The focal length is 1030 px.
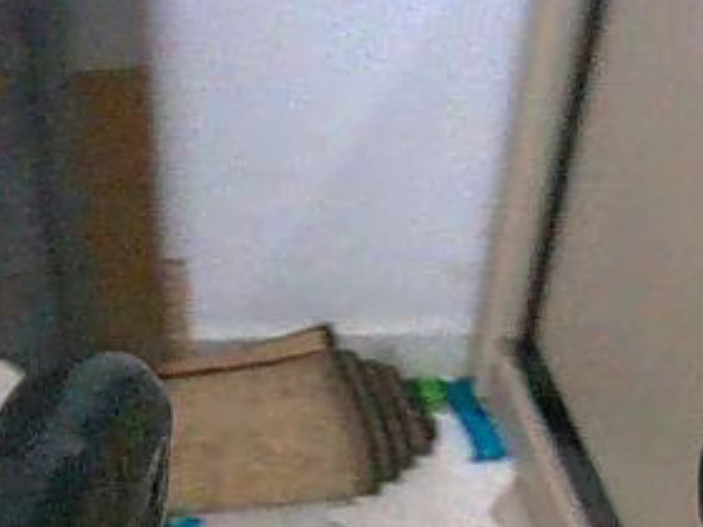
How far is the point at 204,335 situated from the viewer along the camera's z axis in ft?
3.937

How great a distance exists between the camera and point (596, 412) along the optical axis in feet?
3.108

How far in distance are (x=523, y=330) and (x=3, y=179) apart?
0.647 metres

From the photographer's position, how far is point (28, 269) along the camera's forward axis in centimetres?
70.9

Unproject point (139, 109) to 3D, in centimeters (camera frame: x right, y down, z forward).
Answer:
(-20.9, -14.9, 102.4)

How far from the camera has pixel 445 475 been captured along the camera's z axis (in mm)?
1087

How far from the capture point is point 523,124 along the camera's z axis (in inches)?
42.20

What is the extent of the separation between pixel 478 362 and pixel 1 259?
0.655m

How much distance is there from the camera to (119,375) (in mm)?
93

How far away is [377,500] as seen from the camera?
3.459ft

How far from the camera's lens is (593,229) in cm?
96.2

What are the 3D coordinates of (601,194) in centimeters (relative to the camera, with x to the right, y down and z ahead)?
(22.9, -6.2, 94.5)

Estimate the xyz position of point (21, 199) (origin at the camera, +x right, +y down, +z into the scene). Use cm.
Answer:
(-21.7, -4.1, 68.2)

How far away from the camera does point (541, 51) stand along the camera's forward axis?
102.8cm

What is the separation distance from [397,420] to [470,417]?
9.0 cm
